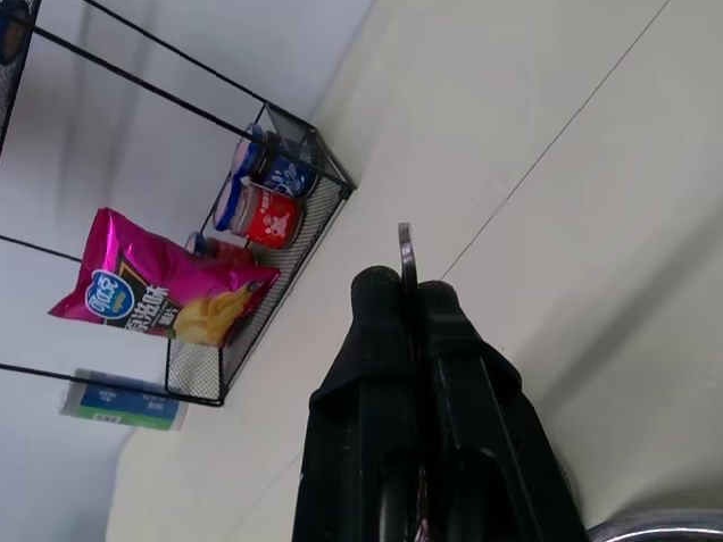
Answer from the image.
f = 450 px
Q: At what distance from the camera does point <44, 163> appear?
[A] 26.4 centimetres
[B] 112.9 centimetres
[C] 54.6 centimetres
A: C
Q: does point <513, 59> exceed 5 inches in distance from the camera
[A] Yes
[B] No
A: A
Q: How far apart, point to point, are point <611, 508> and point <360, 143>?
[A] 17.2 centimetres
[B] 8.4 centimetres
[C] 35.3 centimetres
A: C
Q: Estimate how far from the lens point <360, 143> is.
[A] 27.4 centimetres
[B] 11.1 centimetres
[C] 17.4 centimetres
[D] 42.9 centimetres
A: D
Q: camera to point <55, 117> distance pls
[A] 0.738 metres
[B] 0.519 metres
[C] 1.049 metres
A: B
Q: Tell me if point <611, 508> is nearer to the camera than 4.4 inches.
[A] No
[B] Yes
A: A
